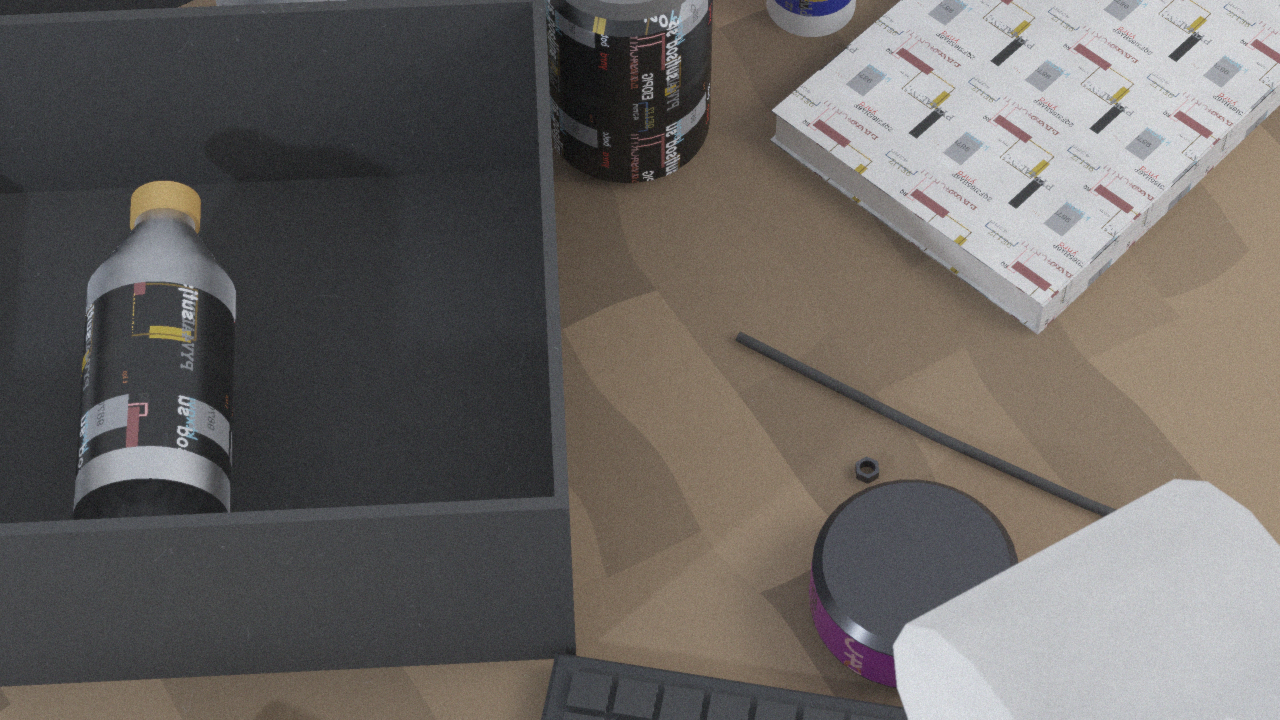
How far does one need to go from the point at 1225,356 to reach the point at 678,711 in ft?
1.004

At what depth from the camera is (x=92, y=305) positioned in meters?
1.218

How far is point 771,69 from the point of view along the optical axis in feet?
4.547

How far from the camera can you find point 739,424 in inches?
50.15

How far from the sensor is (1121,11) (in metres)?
1.376

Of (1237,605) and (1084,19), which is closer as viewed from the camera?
(1237,605)

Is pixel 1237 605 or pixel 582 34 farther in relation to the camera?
pixel 582 34

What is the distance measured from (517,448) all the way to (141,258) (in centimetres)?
18.1

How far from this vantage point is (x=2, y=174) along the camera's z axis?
4.367 ft

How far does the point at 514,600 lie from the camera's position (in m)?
1.167

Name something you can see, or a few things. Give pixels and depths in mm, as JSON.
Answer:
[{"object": "bottle", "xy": [157, 369], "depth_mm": 1184}]

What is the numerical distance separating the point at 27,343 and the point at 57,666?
172 mm

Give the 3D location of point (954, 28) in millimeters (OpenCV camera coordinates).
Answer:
(148, -156, 1370)

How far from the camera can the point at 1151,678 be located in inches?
24.23

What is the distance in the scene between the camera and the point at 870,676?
1.195m

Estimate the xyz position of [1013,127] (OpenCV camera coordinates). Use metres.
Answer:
(0.171, -0.107, 1.337)

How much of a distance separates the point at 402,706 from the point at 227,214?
26.7 centimetres

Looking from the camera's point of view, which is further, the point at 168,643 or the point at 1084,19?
the point at 1084,19
